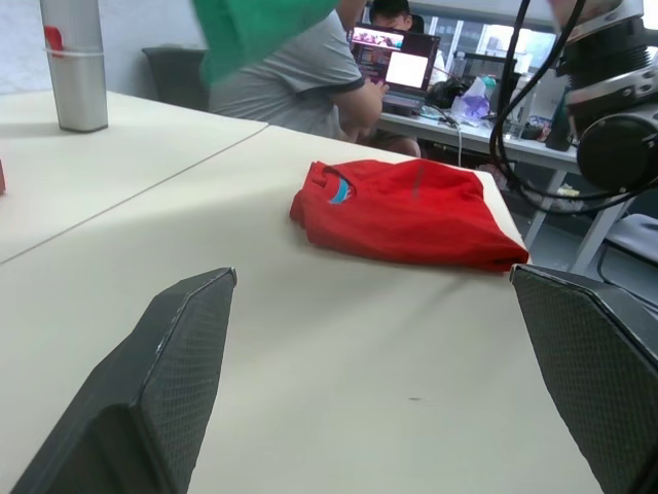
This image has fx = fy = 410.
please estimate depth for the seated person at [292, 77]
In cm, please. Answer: 93.2 cm.
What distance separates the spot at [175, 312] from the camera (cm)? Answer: 7.1 cm.
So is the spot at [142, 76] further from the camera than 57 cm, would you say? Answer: Yes.
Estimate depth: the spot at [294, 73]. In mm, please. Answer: 929 mm.
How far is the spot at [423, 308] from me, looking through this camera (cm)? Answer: 28.9 cm.
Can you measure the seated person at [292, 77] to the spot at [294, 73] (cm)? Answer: 1.0 cm.
